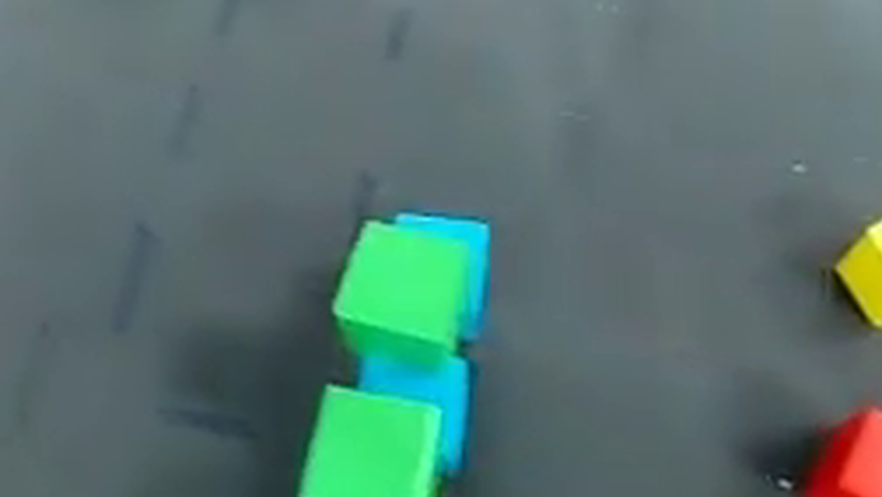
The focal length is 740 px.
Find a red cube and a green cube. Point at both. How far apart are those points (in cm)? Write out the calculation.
Red cube: pixel (873, 477), depth ≈ 20.1 cm
Green cube: pixel (376, 442), depth ≈ 17.7 cm
Gap in the image plane ≈ 15.1 cm
Depth gap = 20.1 − 17.7 = 2.4 cm
Distance = √(gap in the image plane² + depth gap²) = √(15.1² + 2.4²) = 15.3 cm
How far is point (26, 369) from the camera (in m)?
0.246
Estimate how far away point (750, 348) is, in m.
0.251
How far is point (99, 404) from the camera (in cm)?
24.1
